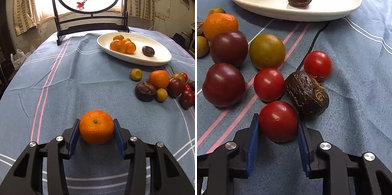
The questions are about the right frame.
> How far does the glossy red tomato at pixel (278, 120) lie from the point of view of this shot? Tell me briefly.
The depth is 10.4 centimetres.
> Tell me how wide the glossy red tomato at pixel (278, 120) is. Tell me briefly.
Roughly 2.9 centimetres.
